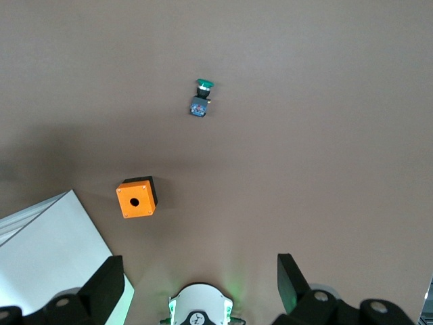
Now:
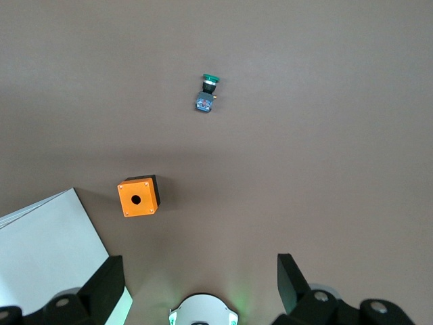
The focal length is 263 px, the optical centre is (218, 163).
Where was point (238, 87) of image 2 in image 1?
[232, 91]
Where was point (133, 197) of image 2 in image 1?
[132, 200]
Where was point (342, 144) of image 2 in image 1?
[333, 146]
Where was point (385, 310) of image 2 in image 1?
on the gripper
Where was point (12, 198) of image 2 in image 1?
[13, 200]
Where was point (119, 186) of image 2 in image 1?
[117, 189]
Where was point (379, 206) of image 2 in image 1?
[366, 202]
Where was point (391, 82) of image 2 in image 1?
[382, 86]
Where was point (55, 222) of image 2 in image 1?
[58, 226]
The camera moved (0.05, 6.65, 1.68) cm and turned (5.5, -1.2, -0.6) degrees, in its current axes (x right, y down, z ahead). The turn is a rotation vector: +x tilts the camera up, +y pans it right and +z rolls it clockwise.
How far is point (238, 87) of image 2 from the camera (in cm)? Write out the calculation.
In image 1: (232, 91)
Lens distortion: small
Without the rotation = (232, 91) rotated by (-5.5, 1.2, 0.6) degrees = (238, 118)
Disparity in y = 118 - 87 = 31 px
Pixels from centre = 118 - 163 = -45 px
Depth = (focal length × move down - pixels from centre × move ahead) / disparity = (263 × 6.65 - (-45) × 1.68) / 31 = (1748.95 - (-75.6)) / 31 = 1824.55 / 31 = 58.9 cm
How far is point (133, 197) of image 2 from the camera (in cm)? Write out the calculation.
In image 1: (132, 200)
Lens distortion: small
Without the rotation = (132, 200) rotated by (-5.5, 1.2, 0.6) degrees = (136, 225)
Disparity in y = 225 - 197 = 28 px
Pixels from centre = 225 - 163 = 62 px
Depth = (focal length × move down - pixels from centre × move ahead) / disparity = (263 × 6.65 - 62 × 1.68) / 28 = (1748.95 - 104.16) / 28 = 1644.79 / 28 = 58.7 cm
